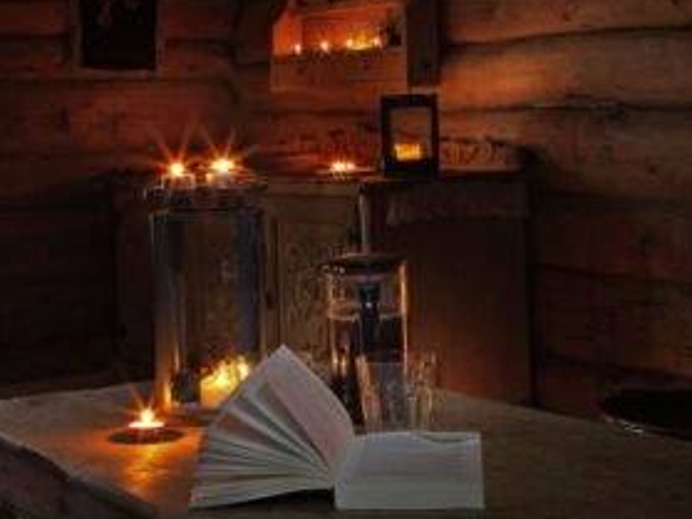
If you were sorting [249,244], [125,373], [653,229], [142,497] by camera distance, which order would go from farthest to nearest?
[125,373], [653,229], [249,244], [142,497]

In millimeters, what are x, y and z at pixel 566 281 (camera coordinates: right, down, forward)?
(773, 78, 5471)

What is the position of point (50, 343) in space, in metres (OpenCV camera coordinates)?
(-1.32, 0.38, 7.08)

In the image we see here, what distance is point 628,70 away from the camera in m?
5.10

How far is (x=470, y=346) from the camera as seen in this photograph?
5.44m

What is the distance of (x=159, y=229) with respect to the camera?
2.45 metres

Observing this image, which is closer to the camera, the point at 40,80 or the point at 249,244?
the point at 249,244

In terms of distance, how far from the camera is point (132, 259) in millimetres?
6866

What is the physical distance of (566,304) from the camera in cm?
547

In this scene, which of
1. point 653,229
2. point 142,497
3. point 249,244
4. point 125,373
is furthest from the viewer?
point 125,373

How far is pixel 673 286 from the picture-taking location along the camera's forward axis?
16.4 feet

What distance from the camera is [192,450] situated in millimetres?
2238

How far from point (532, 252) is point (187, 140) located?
2.30 meters

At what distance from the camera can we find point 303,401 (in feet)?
6.63

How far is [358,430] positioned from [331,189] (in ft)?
10.8

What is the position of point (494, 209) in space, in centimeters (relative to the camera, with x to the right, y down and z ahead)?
(52, -17, 546)

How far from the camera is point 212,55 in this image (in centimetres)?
741

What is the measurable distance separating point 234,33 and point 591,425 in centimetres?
530

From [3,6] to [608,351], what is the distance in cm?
316

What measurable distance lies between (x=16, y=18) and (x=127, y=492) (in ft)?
16.9

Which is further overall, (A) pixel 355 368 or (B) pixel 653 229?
(B) pixel 653 229

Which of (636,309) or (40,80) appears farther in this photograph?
(40,80)

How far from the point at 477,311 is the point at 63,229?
2.38 meters
